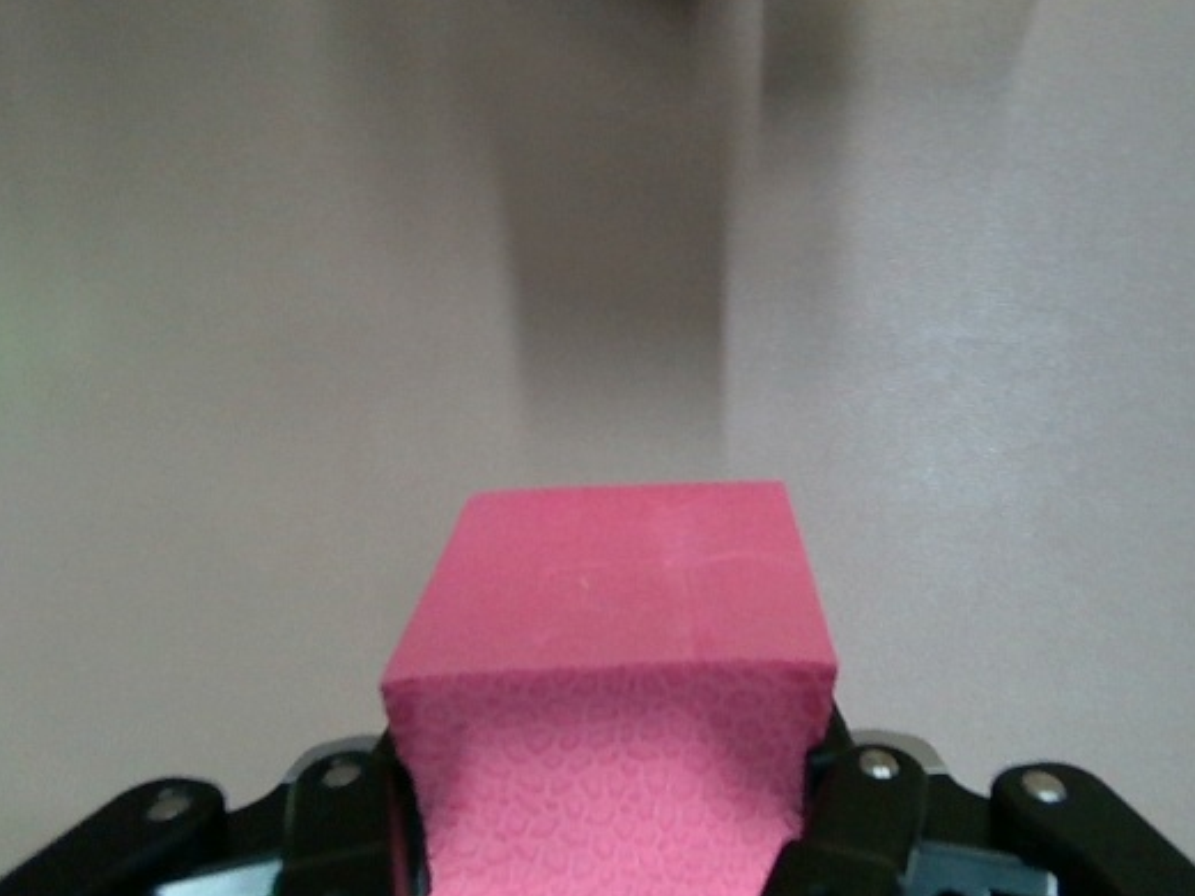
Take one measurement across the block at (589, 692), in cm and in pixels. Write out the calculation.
Actual size: about 5.8 cm
Opposite edges: (382, 692), (830, 692)
Size in the image = 830 - 382 = 448 px
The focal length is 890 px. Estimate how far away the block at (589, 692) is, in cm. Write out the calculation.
Distance from the camera = focal length * actual size / size in the image = 890 * 5.8 / 448 = 11.5 cm
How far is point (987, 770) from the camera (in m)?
0.302
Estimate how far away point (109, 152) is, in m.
0.281
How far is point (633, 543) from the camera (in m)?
0.146
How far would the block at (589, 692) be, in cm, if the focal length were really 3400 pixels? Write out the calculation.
Distance from the camera = focal length * actual size / size in the image = 3400 * 5.8 / 448 = 44.0 cm
